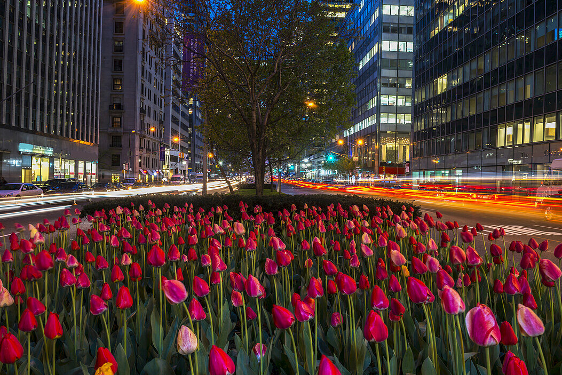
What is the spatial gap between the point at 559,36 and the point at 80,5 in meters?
61.2

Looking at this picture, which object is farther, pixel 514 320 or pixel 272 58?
pixel 272 58

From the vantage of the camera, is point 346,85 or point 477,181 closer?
point 346,85

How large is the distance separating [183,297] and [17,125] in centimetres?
5328

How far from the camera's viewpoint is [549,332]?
272cm

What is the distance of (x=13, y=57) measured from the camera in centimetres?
4424

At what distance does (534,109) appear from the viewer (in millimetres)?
37378

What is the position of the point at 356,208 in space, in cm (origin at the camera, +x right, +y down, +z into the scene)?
(116, 32, 613)

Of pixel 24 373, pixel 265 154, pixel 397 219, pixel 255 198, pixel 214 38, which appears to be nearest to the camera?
pixel 24 373

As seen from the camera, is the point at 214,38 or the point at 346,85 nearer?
the point at 214,38

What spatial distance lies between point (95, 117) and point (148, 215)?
221 ft

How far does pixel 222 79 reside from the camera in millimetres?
13447

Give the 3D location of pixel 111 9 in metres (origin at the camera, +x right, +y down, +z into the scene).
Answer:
(-32.47, -34.09, 76.07)

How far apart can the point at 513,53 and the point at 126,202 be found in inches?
1662

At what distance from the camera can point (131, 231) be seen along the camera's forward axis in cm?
706

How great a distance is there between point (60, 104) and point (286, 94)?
4764 centimetres

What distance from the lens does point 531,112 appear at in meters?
37.7

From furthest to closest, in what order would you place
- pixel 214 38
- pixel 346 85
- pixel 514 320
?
pixel 346 85 → pixel 214 38 → pixel 514 320

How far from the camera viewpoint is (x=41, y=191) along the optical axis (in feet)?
99.6

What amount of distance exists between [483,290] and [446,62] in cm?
5578

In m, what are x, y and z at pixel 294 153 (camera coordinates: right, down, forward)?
(0.99, -2.41, 28.49)

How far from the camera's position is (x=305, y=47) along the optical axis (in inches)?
560

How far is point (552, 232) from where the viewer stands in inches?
553
